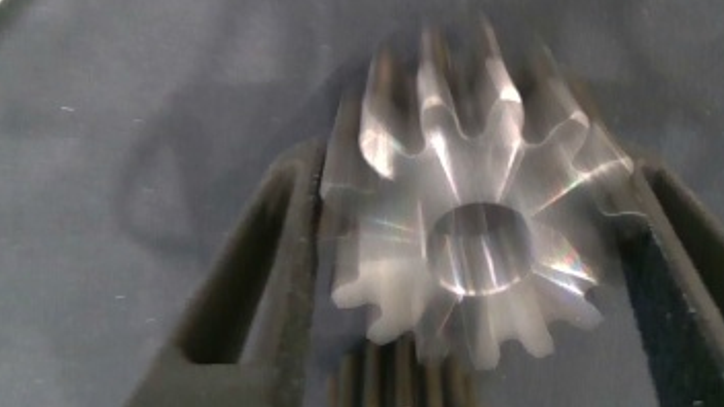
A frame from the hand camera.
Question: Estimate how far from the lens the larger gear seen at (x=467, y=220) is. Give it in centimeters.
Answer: 11.0 centimeters

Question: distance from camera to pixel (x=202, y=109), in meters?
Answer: 0.145 meters

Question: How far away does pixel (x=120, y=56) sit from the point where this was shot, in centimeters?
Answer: 13.9 centimeters

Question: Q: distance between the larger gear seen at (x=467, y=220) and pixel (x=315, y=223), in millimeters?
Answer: 26 millimeters

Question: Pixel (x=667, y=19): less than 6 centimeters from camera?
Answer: No

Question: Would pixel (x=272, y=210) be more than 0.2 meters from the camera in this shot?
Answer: No

